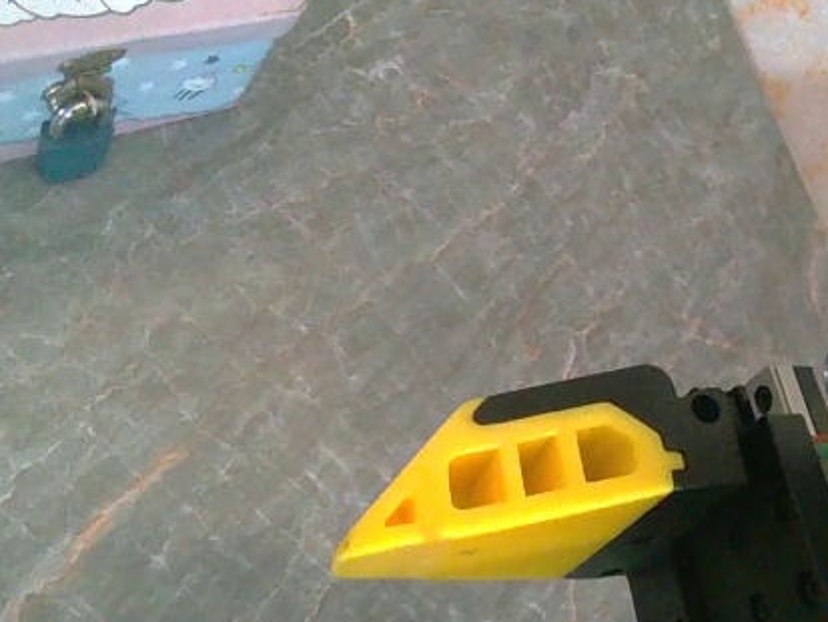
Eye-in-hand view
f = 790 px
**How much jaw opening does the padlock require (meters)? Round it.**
I'd estimate 0.02m.

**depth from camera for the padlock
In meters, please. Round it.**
Looks like 0.27m.

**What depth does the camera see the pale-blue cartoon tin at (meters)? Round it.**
About 0.24m from the camera.

